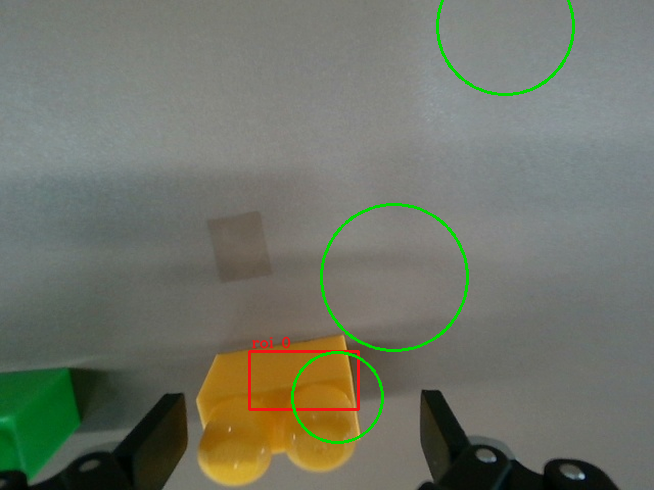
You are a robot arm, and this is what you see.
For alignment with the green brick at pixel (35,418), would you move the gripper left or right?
left
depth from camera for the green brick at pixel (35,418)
0.164 meters
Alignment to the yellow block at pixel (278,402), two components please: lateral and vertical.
0.011 meters to the left, 0.001 meters down
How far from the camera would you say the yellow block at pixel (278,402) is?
0.162 meters
